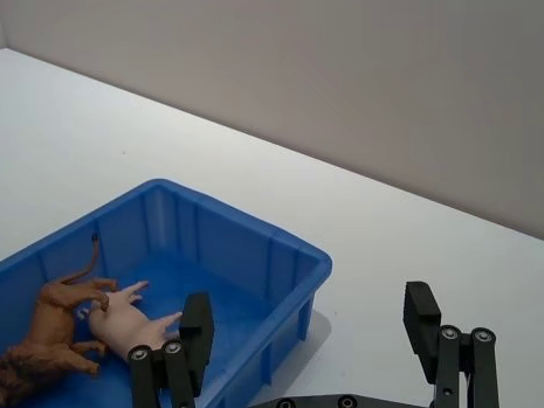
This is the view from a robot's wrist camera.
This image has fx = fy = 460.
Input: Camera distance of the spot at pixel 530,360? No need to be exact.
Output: 344 mm
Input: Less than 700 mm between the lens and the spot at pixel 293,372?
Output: yes
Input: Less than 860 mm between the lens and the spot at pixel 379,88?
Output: yes
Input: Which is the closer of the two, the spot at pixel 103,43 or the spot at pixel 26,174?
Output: the spot at pixel 26,174
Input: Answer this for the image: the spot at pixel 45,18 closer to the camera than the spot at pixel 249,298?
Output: no
